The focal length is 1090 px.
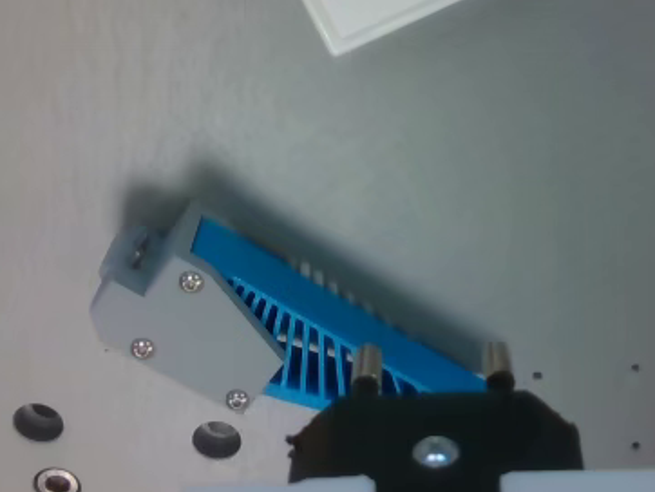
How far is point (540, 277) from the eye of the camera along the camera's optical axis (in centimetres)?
38.2

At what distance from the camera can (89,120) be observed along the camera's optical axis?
0.362m

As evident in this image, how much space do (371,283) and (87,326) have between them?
10.3cm

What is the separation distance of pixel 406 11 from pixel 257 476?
0.214m

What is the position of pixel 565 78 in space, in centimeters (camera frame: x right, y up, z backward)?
(7.6, 5.4, -34.7)

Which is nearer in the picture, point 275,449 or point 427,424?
point 427,424

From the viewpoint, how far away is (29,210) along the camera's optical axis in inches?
14.93

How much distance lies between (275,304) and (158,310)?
3.7 centimetres

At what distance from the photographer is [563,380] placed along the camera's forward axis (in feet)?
1.322

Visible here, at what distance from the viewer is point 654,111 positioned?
35.1cm

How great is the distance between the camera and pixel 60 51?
0.352 m

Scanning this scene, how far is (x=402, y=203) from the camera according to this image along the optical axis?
371 mm

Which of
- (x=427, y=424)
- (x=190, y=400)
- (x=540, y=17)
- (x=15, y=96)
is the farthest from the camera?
(x=190, y=400)

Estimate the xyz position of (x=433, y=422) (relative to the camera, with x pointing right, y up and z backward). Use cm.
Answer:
(1.1, -1.9, -11.7)

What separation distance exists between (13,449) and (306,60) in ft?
0.635

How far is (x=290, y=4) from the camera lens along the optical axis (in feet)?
1.115

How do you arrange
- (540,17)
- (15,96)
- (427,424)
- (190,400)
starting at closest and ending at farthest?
1. (427,424)
2. (540,17)
3. (15,96)
4. (190,400)

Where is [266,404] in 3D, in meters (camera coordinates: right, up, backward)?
(-0.022, -0.059, -0.414)

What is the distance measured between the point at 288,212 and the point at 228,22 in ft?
0.224

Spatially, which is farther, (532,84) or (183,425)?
(183,425)

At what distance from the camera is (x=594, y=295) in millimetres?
385

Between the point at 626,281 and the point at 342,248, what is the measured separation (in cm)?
10.1

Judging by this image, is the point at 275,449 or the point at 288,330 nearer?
the point at 288,330
